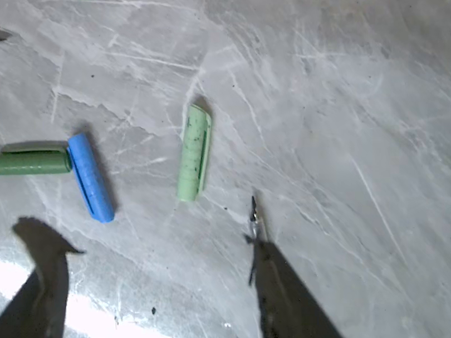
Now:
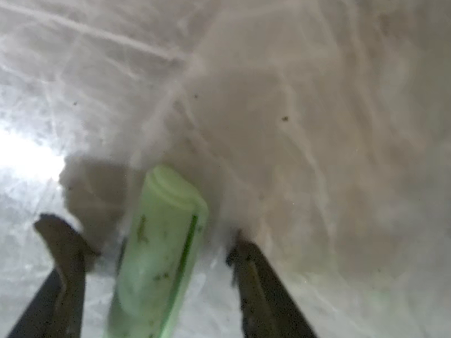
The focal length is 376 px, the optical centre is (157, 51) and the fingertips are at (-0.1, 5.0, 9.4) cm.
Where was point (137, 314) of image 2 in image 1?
[189, 156]
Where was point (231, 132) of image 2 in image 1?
[216, 92]
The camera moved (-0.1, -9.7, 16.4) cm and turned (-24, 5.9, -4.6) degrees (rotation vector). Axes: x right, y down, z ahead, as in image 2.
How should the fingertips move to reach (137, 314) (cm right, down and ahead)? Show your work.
In image 1: (189, 156)
Lens distortion: small
Corrected for the turn = (189, 156) rotated by (24, -5.9, 4.6) degrees = (147, -4)
Parallax in y = -4 − 314 = -318 px
Pixels from centre = -4 − 51 = -55 px
Depth = (focal length × move down − pixels from centre × move ahead) / parallax = (376 × (-9.7) − (-55) × 16.4) / (-318) = (-3647.2 − (-902)) / (-318) = -2745.2 / (-318) = 8.6 cm
Right of the camera ≈ -0.5 cm
Down from the camera ≈ 5.7 cm
Offset = (right, down, depth) − fingertips = (-0.5, 5.7, 8.6) − (-0.1, 5.0, 9.4) = (-0.4, 0.7, -0.8) cm
Would the fingertips close on that exact spot? yes
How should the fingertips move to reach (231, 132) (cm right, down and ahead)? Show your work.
In image 1: (216, 92)
Lens distortion: small
Corrected for the turn = (216, 92) rotated by (24, -5.9, 4.6) degrees = (181, -66)
Parallax in y = -66 − 132 = -198 px
Pixels from centre = -66 − 51 = -117 px
Depth = (focal length × move down − pixels from centre × move ahead) / parallax = (376 × (-9.7) − (-117) × 16.4) / (-198) = (-3647.2 − (-1918.8)) / (-198) = -1728.4 / (-198) = 8.7 cm
Right of the camera = (x − centre x) × depth / focal length = (231 − 157) × 8.7 / 376 = 1.7 cm
Down from the camera = (y − centre y) × depth / focal length = (132 − 51) × 8.7 / 376 = 1.9 cm
Offset = (right, down, depth) − fingertips = (1.7, 1.9, 8.7) − (-0.1, 5.0, 9.4) = (1.8, -3.1, -0.7) cm
Would the fingertips close on that exact spot? no
